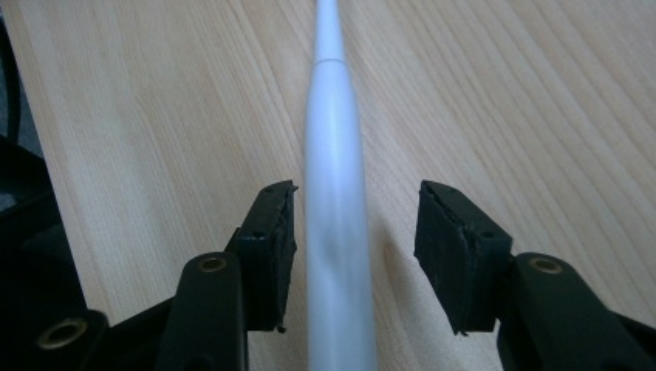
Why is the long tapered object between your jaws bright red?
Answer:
It isn't red; the long tapered object is white with a slight bluish tint.
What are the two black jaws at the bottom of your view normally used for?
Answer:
Gripping and holding objects.
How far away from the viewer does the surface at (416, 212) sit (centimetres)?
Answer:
14.6
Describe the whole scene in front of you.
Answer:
A long, smooth, white object that narrows toward its far end lies on a light wood-grain surface. My two black gripper jaws are open on either side of it. A dark area is visible past the surface's edge on the left.
